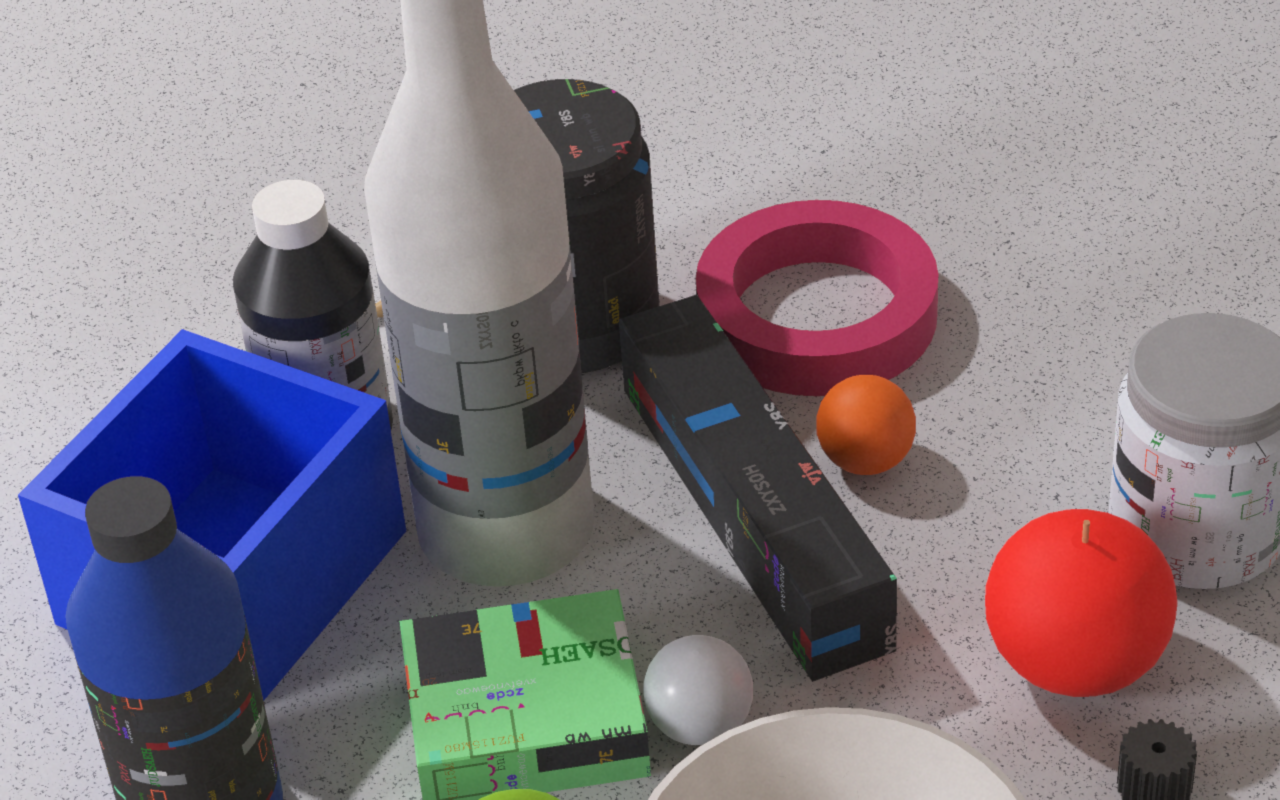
**In terms of distance to the camera, which is greater: the ball at (x=866, y=424) or the point at (x=7, y=174)?**
The point at (x=7, y=174).

**does the camera sit more than 2200 mm from the gear at (x=1156, y=762)**
No.

**How far is the point at (x=622, y=123) from me, looking through this camera? In mm, please.**
1196 mm.

**Camera-to-point at (x=417, y=356) range? In mm, please.**
1079 mm.

**How far do you reckon the gear at (x=1156, y=762) is from the ball at (x=866, y=424)? In mm, please.**
203 mm.

**What distance is the point at (x=526, y=718) from the camera at? In mm, please.**
1064 mm.

**Distance of the point at (x=1074, y=521) from the lens? In mm, please.**
1072 mm.

